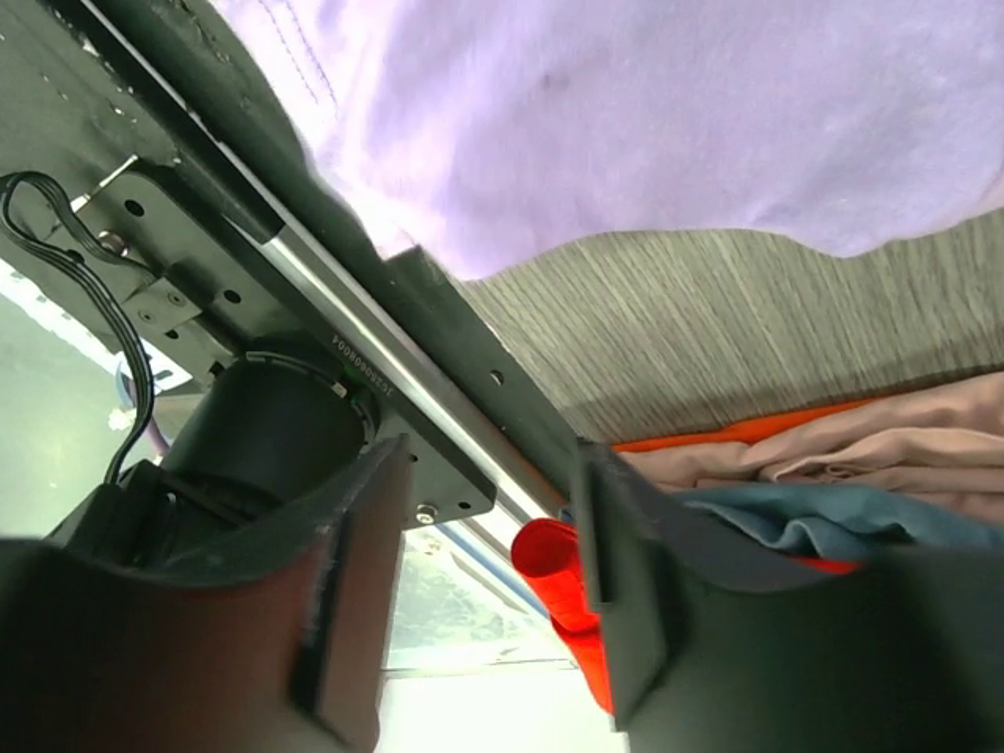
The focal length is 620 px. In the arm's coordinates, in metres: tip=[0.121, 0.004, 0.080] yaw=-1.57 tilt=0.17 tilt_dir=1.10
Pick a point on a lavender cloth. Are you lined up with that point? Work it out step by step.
Lavender cloth: pixel (499, 132)
Spot straight below the gripper: (530, 269)
Offset right in the picture ≈ -0.010 m
Offset up in the picture ≈ 0.046 m
Picture right, in the arm's axes = (cos(yaw), sin(yaw)) = (cos(-1.57), sin(-1.57)) = (0.001, -1.000)
Picture up, in the arm's axes = (-sin(yaw), cos(yaw)) = (1.000, 0.001)
Move = offset right * picture right + offset up * picture up = -0.010 * (0.001, -1.000) + 0.046 * (1.000, 0.001) = (0.046, 0.010) m
Goal = tip + move = (0.121, 0.004) + (0.046, 0.010) = (0.167, 0.014) m
Length of the move = sqrt(0.046^2 + 0.010^2) = 0.047 m
Lined up (within 0.02 m)? 0.047 >= 0.02, so no
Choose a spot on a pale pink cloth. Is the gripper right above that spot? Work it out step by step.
Pale pink cloth: pixel (929, 446)
Spot straight below the gripper: (530, 269)
Offset right in the picture ≈ 0.133 m
Offset up in the picture ≈ -0.034 m
Picture right, in the arm's axes = (cos(yaw), sin(yaw)) = (cos(-1.57), sin(-1.57)) = (0.001, -1.000)
Picture up, in the arm's axes = (-sin(yaw), cos(yaw)) = (1.000, 0.001)
Move = offset right * picture right + offset up * picture up = 0.133 * (0.001, -1.000) + (-0.034) * (1.000, 0.001) = (-0.034, -0.133) m
Goal = tip + move = (0.121, 0.004) + (-0.034, -0.133) = (0.087, -0.129) m
Length of the move = sqrt((-0.034)^2 + (-0.133)^2) = 0.137 m
Lined up (within 0.02 m)? 0.137 >= 0.02, so no
